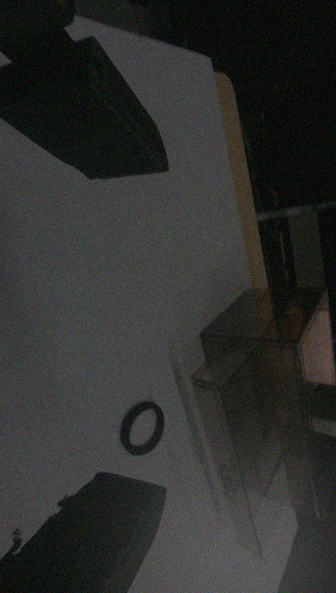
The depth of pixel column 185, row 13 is 109.7 centimeters.
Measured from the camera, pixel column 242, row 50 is 120.1 centimeters away.
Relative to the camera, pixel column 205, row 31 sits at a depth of 124.6 centimeters.
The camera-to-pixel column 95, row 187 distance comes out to 23.7 centimeters.
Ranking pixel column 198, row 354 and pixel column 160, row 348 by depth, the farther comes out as pixel column 198, row 354.
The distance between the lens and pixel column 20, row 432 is 19.2 centimeters.
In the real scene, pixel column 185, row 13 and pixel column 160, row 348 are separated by 135.1 centimeters, point to point.
